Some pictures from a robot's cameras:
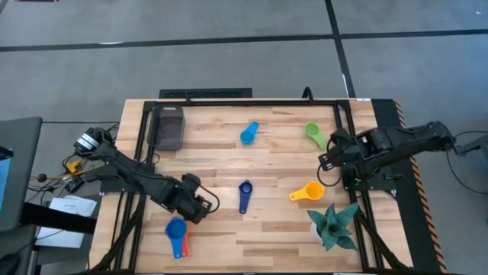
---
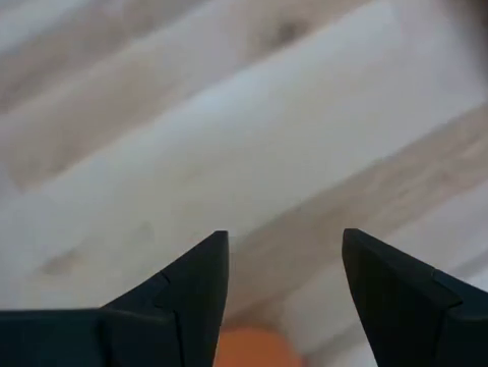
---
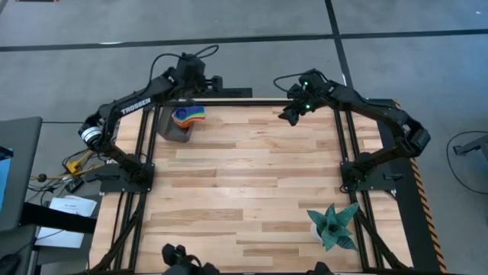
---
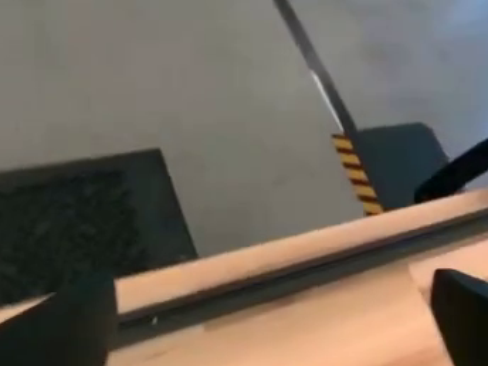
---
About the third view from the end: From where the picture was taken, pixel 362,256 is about nine centimetres away.
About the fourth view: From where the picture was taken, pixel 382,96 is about one hundred sixty-two centimetres away.
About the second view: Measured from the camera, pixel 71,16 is eighteen centimetres away.
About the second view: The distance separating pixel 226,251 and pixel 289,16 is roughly fifteen centimetres.
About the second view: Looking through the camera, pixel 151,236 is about twenty centimetres away.
